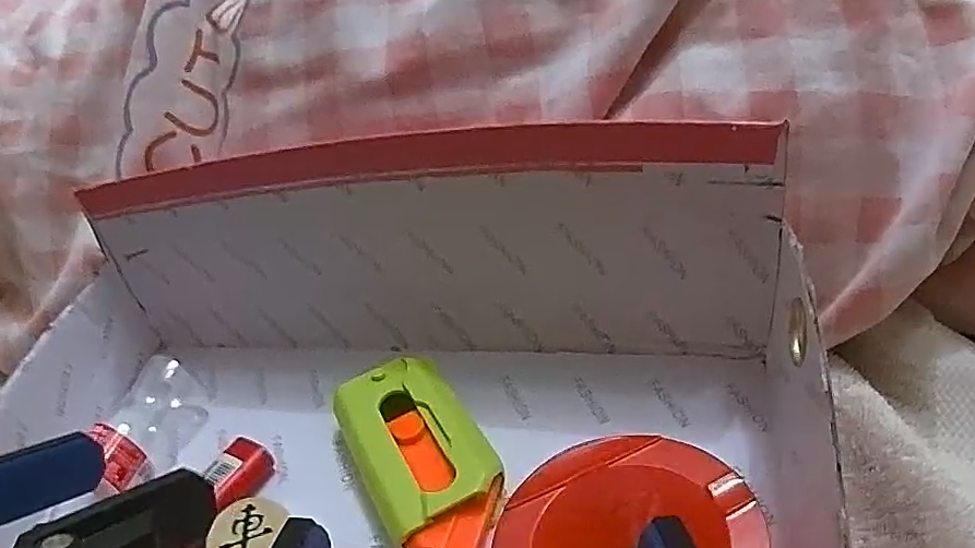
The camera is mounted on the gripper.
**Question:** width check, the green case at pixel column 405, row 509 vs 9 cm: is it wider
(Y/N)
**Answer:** N.

